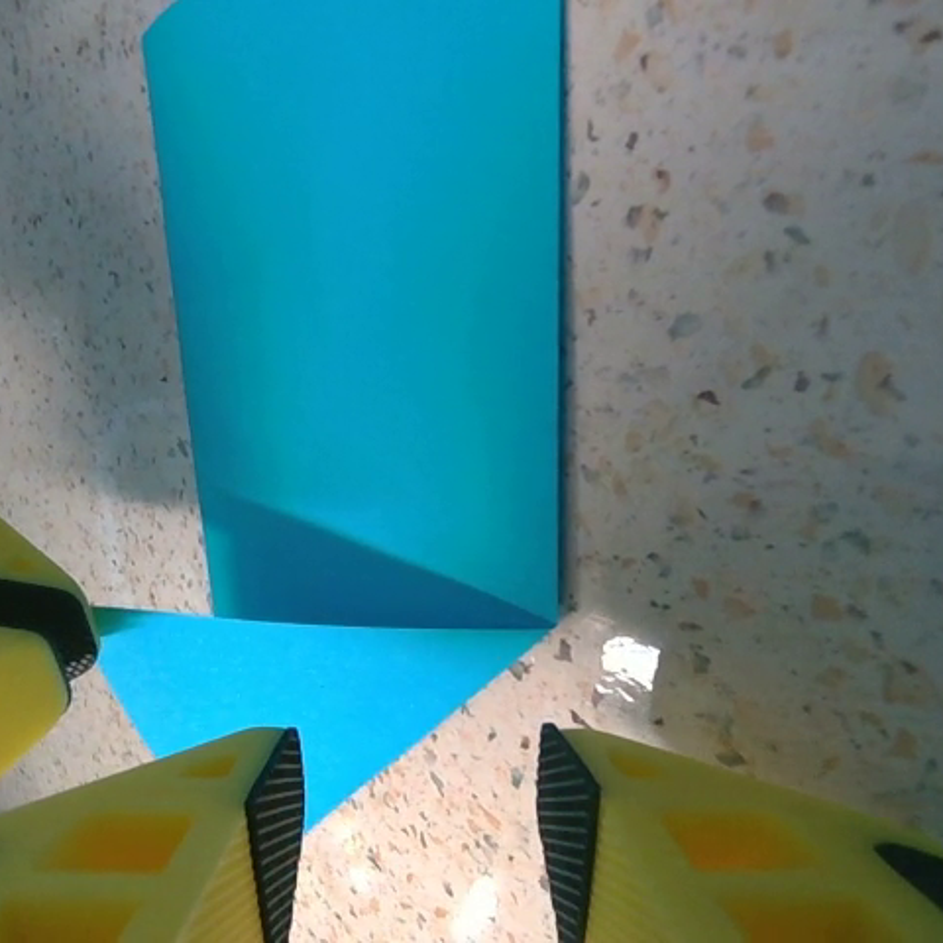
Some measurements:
Prompt: what's the forward distance to the teal paper located at (364, 692) from the fingertips along the gripper's pointing direction
Response: approx. 0.041 m

Prompt: How far should you strafe to line up with the teal paper located at (364, 692)?
Response: left 0.010 m

